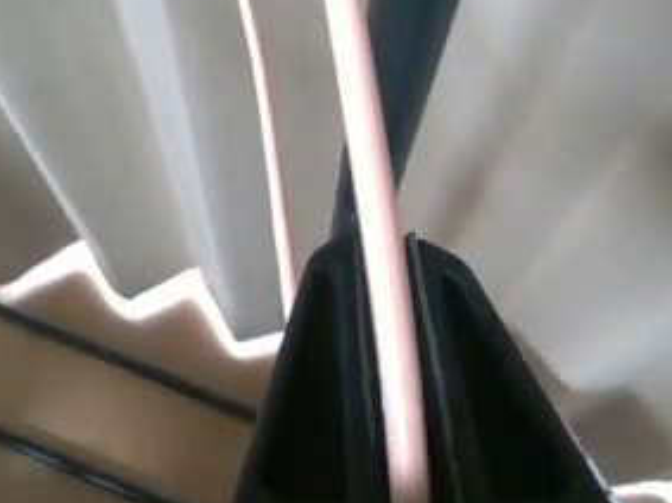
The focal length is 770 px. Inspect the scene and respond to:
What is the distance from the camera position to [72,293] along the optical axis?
1.10m

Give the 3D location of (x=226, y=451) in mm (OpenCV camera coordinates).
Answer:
(-152, 281, 1058)

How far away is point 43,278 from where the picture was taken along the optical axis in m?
1.10

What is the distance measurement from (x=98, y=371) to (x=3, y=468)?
7.09 inches

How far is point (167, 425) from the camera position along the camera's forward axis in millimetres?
1063

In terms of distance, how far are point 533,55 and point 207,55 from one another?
0.621 ft

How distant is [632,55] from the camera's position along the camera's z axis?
33.4cm

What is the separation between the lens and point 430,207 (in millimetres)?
518

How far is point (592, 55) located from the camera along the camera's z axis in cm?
34.1

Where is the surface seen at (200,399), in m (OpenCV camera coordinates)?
(-0.191, 0.210, 1.077)

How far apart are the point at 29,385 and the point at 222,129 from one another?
711 mm

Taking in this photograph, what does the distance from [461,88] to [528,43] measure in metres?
0.05

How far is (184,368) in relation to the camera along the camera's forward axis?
1.09 m

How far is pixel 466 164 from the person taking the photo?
45.2 centimetres

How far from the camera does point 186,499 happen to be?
103.1 cm

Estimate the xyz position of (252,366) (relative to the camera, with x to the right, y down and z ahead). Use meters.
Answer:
(-0.119, 0.166, 1.096)
